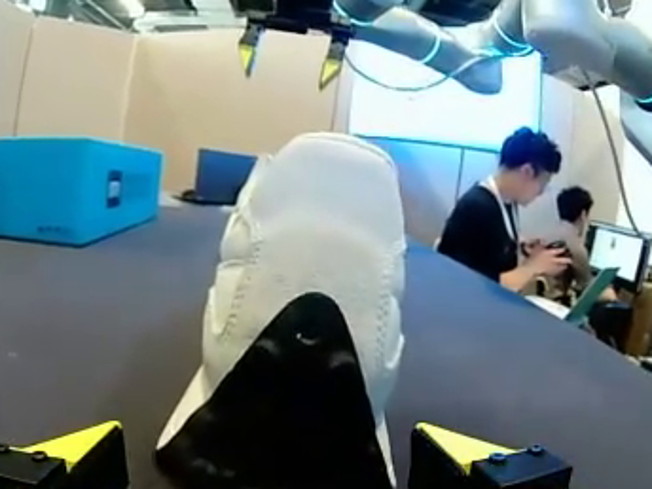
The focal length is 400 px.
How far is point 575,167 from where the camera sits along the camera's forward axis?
7.421ft

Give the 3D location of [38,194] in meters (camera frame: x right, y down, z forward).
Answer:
(-0.364, -0.074, 0.417)

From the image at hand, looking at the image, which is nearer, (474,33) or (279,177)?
(279,177)

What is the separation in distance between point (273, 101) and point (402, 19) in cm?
188.2

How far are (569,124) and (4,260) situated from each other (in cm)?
284.0

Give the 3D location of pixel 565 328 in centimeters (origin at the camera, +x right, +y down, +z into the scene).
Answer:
(30.3, 9.6, 42.8)

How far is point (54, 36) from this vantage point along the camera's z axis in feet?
6.36

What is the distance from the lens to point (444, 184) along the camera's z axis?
213.1 centimetres

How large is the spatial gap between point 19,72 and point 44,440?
9.054 feet

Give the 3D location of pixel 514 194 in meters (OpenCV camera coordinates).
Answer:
(0.701, -0.194, 1.364)

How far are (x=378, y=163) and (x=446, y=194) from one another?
2140 mm

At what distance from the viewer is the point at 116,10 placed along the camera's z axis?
15.163 ft

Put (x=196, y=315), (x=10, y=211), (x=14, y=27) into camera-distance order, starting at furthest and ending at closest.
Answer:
1. (x=14, y=27)
2. (x=10, y=211)
3. (x=196, y=315)

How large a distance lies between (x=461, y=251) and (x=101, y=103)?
2474 millimetres

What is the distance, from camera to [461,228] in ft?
4.64

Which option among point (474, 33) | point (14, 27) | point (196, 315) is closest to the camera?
point (196, 315)

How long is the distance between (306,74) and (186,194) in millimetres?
1124

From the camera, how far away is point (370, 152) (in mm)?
116

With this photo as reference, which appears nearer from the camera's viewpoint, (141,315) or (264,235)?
(264,235)

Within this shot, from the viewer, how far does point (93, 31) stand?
84.95 inches

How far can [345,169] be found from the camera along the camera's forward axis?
0.11 metres

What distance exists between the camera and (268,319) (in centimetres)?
10.4
